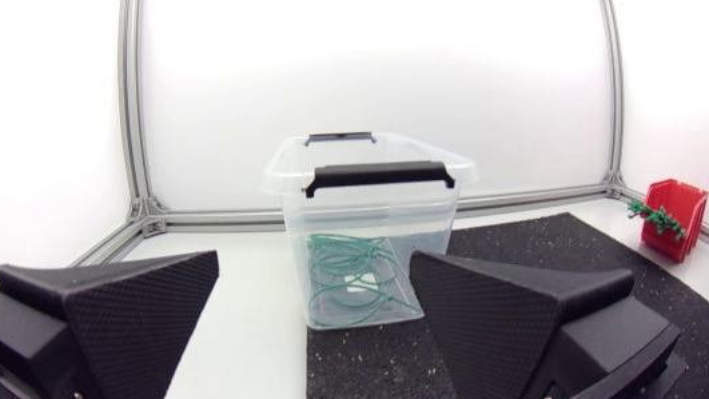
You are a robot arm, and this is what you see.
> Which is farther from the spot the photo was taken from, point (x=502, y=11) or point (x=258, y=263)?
Point (x=502, y=11).
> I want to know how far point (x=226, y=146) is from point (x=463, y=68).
54.2 cm.
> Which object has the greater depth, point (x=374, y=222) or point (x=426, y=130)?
Point (x=426, y=130).
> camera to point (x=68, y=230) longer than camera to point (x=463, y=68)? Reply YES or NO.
NO.
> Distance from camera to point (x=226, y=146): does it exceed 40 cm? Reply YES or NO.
YES.
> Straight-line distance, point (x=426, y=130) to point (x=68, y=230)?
71.3 cm.
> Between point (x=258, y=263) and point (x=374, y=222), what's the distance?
28.0 cm.
